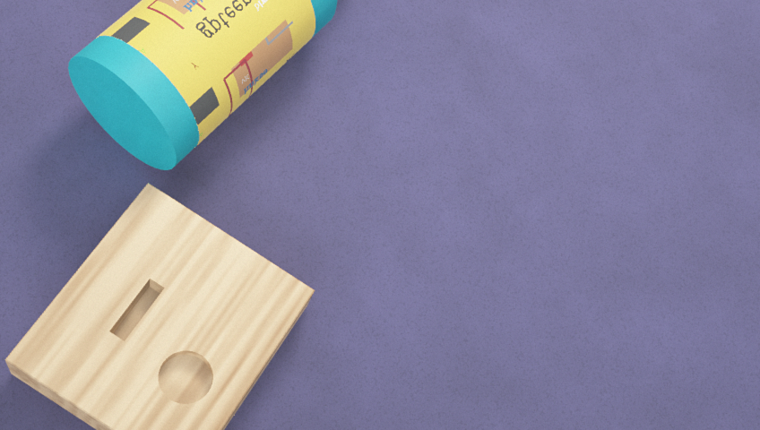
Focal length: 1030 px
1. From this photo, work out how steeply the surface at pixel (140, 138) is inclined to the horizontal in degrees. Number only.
90
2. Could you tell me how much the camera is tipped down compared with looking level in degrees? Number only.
64
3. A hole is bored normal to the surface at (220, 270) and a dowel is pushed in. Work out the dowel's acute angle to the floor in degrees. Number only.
90
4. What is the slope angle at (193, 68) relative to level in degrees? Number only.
28
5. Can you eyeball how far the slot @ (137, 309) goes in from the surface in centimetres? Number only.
1
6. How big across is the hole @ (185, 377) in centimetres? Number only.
2
